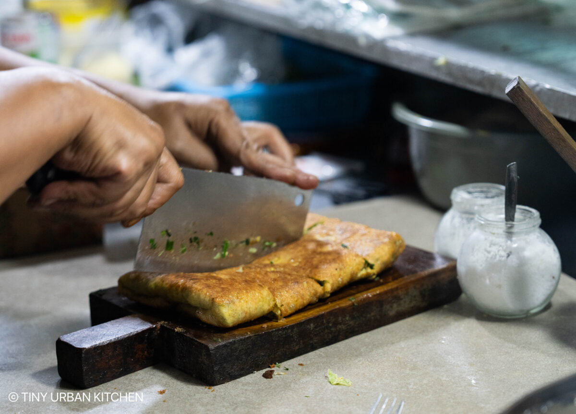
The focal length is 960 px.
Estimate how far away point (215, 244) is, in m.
0.768
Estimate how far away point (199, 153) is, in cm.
87.2
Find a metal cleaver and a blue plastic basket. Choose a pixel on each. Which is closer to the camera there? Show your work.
Metal cleaver: at (221, 223), depth ≈ 76.8 cm
Blue plastic basket: at (303, 97), depth ≈ 127.1 cm
Depths: 76.8 < 127.1
Closer: metal cleaver
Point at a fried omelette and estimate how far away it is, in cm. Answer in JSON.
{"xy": [272, 275], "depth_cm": 73.6}
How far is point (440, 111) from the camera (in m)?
1.080
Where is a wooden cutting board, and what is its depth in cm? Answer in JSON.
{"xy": [246, 341], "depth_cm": 68.1}
